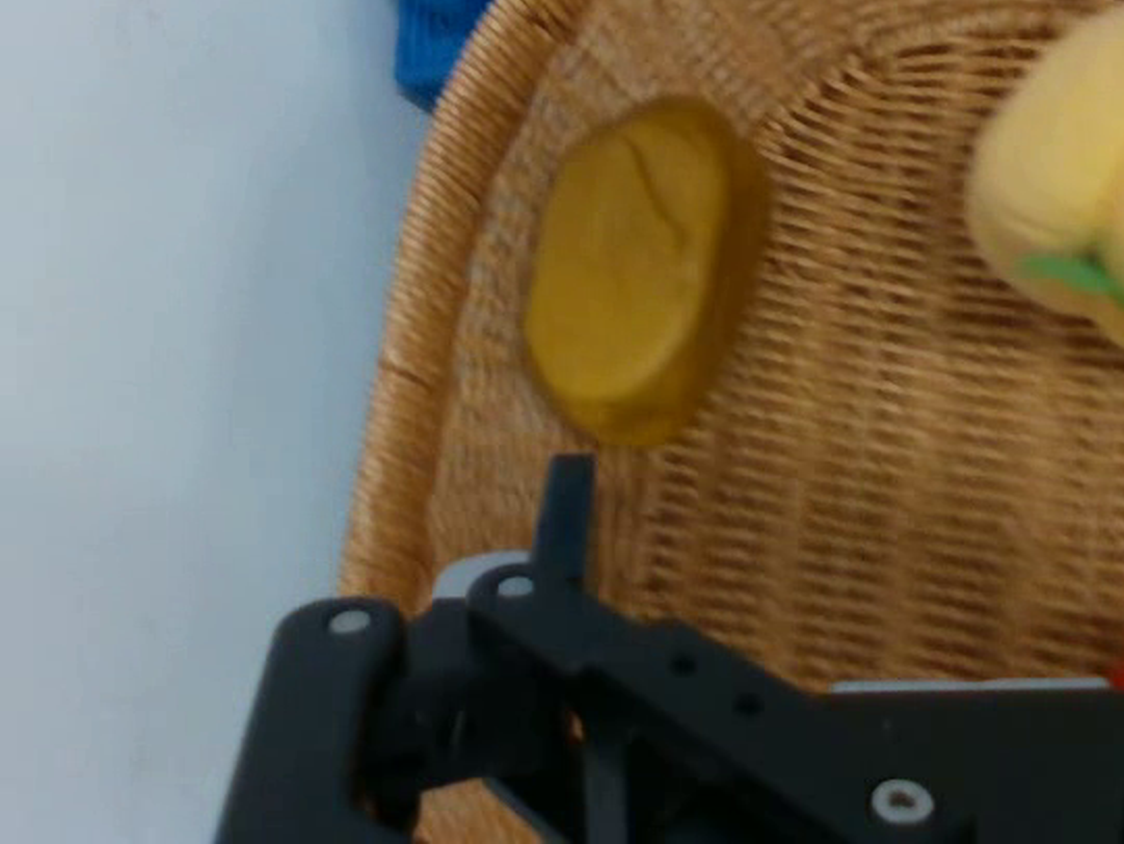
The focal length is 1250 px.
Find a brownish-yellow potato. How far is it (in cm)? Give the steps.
Position in the image: (634, 271)
Edge pixels: (585, 431), (695, 100)
Apparent size = √((695 - 585)² + (431 - 100)²) = 349 px
Actual size ≈ 9.2 cm
Depth = focal length × actual size / apparent size = 1250 × 9.2 / 349 = 33.0 cm
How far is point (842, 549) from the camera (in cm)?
32.8
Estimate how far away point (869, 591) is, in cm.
32.3
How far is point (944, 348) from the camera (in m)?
0.331
